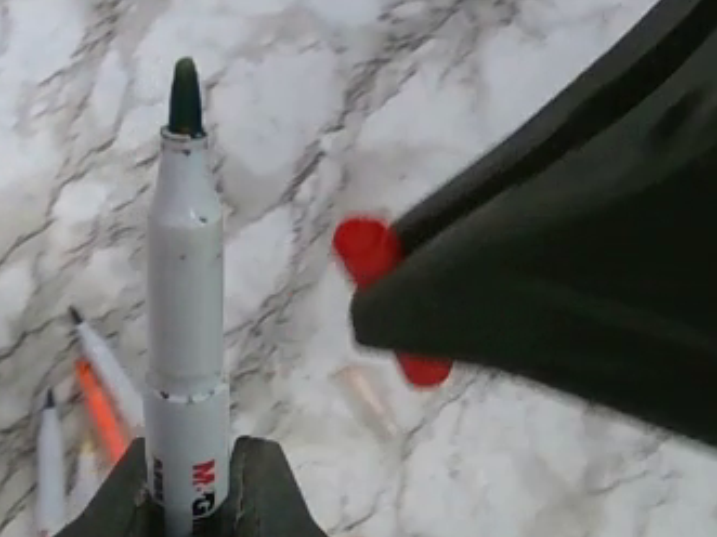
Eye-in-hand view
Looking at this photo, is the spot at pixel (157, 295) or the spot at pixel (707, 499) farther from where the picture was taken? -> The spot at pixel (707, 499).
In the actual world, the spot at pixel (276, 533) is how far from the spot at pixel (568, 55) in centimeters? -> 40.1 centimetres.
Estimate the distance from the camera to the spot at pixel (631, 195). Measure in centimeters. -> 13.8 centimetres.
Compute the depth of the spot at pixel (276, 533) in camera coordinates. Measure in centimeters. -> 10.0 centimetres.
